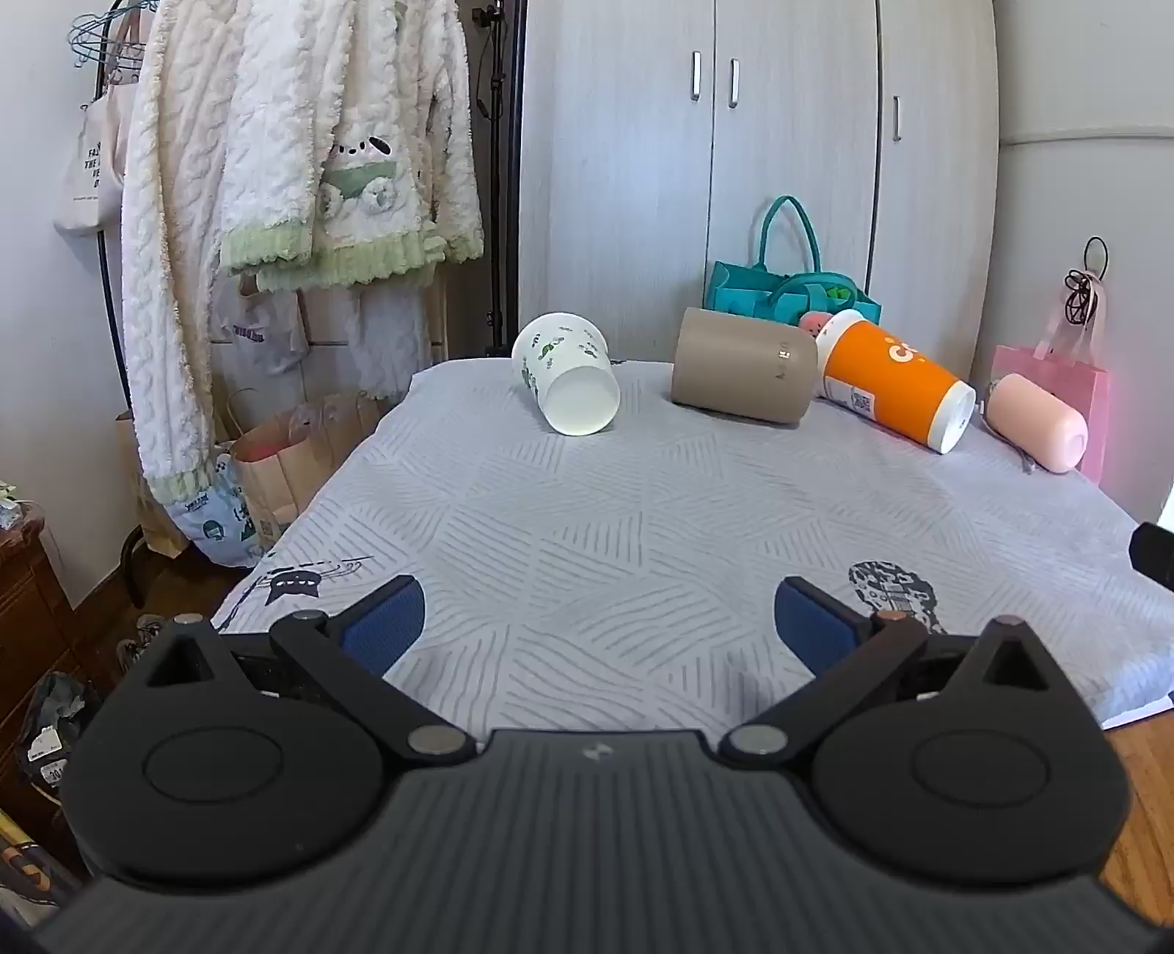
the tan cup @ 735,365 measured width (cm):
7.3
which farther the orange cup @ 870,372 or the teal bag @ 752,293:
teal bag
estimated 3D distance, the pink bag @ 1049,365 to the orange cup @ 870,372 (cm):
70.1
